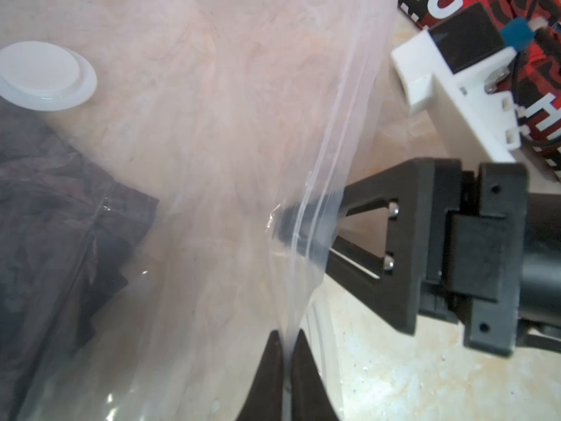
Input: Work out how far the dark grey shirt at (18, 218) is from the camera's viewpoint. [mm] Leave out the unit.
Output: 133
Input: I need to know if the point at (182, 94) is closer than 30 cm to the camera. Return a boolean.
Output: True
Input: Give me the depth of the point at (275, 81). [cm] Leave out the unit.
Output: 22.3
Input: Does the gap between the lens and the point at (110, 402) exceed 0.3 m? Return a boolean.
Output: False
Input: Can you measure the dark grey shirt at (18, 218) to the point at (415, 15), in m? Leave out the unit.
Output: 0.408
